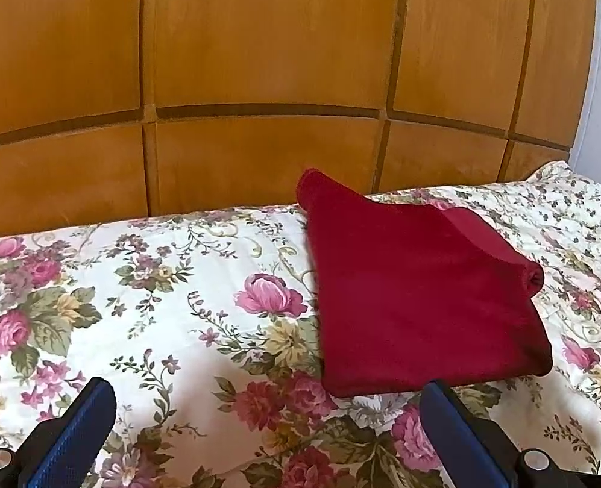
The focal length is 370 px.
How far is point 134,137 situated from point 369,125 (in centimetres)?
37.3

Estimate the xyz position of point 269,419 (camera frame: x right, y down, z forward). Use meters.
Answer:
(-0.020, 0.119, 0.233)

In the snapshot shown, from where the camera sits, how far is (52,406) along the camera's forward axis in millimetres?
214

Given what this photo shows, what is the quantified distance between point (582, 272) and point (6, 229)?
94.6 cm

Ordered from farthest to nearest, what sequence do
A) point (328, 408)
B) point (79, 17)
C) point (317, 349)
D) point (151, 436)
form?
point (79, 17), point (317, 349), point (328, 408), point (151, 436)

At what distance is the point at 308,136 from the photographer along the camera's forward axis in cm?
57.0

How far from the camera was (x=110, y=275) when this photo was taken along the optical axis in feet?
1.14

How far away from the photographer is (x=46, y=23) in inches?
13.05

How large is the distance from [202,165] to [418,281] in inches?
14.14

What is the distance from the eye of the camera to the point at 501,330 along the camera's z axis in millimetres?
268

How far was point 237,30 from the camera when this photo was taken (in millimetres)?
446

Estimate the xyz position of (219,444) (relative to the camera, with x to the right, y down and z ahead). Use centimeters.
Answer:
(-5.1, 12.9, 21.1)

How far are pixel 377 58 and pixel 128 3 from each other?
0.38 metres

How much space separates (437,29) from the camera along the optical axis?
55.2cm

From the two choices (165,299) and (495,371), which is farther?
(165,299)

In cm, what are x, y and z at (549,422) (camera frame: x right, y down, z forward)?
(22.1, 14.6, 24.1)

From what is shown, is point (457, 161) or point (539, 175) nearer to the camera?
point (457, 161)

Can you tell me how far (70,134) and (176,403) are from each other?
0.39 meters

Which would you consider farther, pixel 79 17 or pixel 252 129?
pixel 252 129

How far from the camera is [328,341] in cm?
27.2

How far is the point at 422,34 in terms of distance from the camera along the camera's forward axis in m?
0.55

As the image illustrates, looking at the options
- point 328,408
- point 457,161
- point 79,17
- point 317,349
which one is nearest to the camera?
point 328,408

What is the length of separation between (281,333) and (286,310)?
3.1 centimetres
